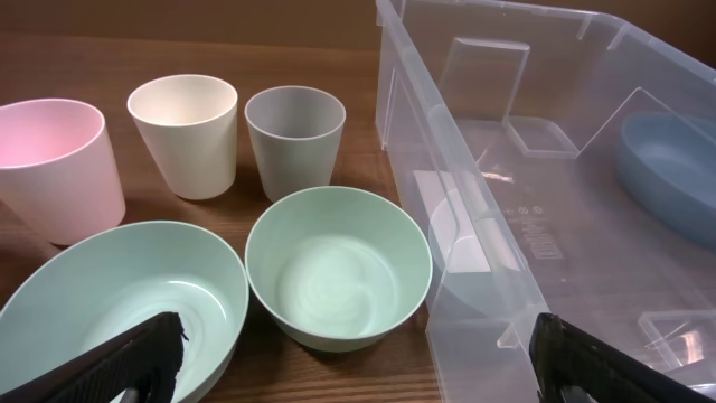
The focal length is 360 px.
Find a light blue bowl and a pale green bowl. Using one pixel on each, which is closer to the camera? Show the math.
Light blue bowl: at (667, 152), depth: about 34.2 cm
Pale green bowl: at (339, 262), depth: about 28.1 cm
Depths: 28.1 < 34.2
Answer: pale green bowl
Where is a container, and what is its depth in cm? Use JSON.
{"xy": [518, 82], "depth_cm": 43.1}
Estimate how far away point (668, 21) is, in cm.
63.1
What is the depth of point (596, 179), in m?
0.401
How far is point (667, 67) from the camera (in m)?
0.335
